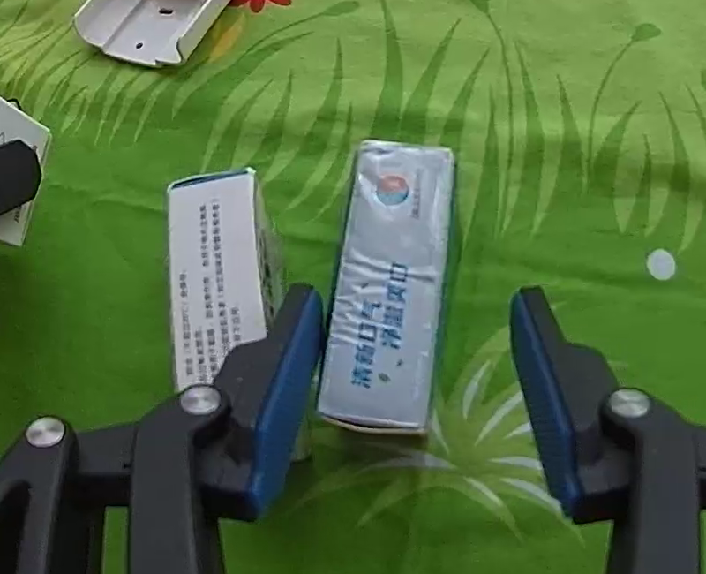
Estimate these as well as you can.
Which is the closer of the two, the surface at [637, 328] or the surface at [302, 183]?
The surface at [637, 328].

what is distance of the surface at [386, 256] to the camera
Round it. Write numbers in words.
Thirteen centimetres.

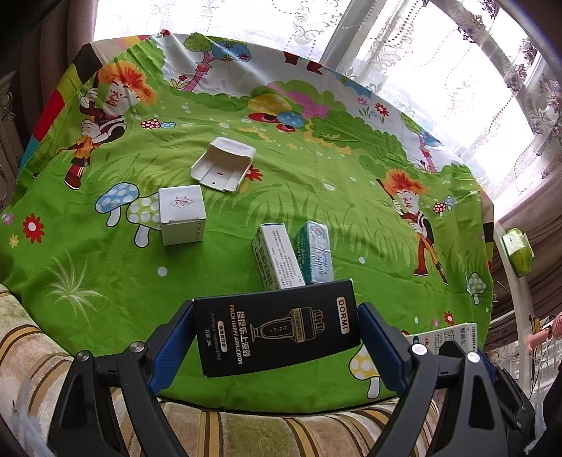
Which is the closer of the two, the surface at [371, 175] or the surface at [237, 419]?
The surface at [237, 419].

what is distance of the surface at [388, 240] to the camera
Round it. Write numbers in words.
Thirty-one centimetres.

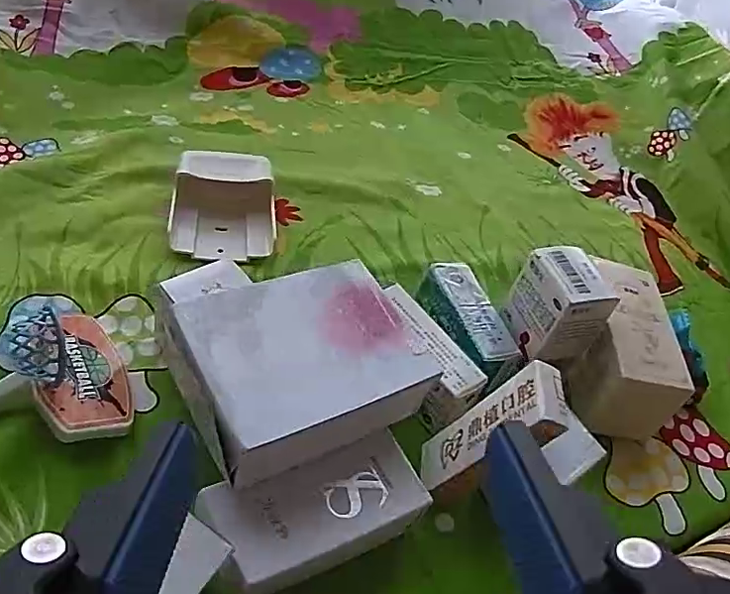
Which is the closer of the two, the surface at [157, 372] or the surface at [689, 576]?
The surface at [689, 576].

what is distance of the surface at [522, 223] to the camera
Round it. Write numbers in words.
Forty-five centimetres.

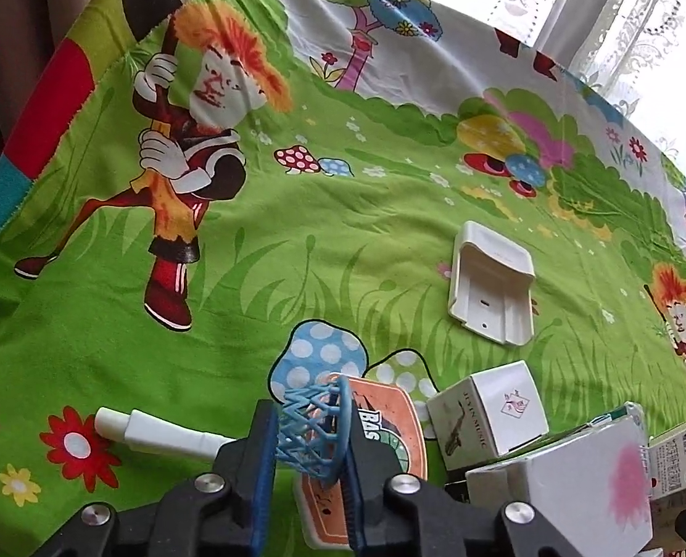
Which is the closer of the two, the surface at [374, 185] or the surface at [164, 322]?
The surface at [164, 322].

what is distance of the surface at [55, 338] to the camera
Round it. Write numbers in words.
Twelve centimetres.

